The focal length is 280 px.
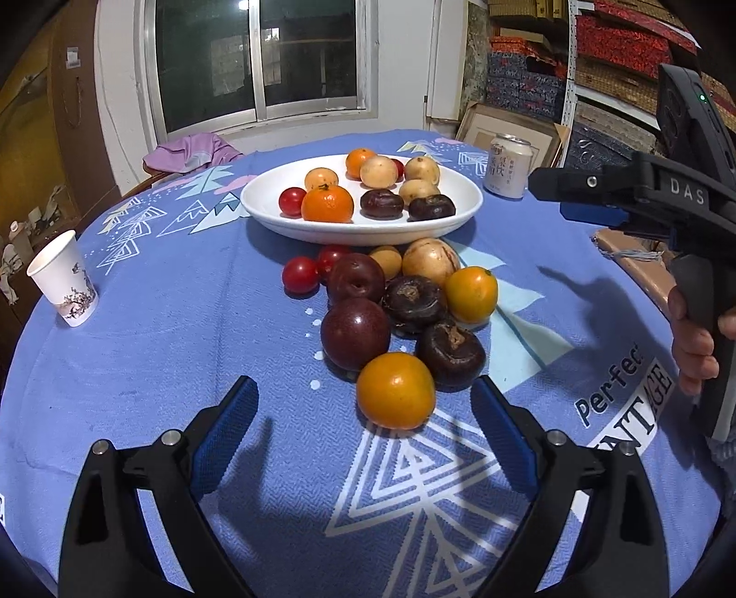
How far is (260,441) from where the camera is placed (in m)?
0.129

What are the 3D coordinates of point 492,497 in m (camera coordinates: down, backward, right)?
(0.096, -0.105, 0.064)

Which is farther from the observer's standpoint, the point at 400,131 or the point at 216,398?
the point at 400,131

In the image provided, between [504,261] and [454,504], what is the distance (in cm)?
21.2

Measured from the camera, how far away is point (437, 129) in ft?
4.555

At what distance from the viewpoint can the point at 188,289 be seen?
0.216 m

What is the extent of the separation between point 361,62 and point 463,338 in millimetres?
1591

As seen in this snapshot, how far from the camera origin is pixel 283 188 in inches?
12.77

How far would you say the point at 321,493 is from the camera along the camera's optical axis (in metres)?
0.111

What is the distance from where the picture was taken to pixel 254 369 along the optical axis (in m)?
0.162

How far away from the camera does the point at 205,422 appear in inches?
3.02

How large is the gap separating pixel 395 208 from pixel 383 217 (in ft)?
0.049

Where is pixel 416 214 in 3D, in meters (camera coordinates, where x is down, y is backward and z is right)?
(-0.079, -0.240, 0.047)

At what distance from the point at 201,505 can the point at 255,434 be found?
53mm

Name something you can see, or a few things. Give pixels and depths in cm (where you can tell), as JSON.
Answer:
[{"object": "drink can", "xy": [508, 166], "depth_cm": 31.9}, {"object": "paper cup", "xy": [62, 281]}, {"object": "white plate", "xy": [276, 221], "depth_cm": 20.0}, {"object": "orange fruit", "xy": [396, 390], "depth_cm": 11.9}]

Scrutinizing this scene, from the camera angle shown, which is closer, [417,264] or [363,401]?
[363,401]

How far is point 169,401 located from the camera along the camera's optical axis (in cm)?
13.9

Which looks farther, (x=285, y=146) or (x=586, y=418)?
(x=285, y=146)
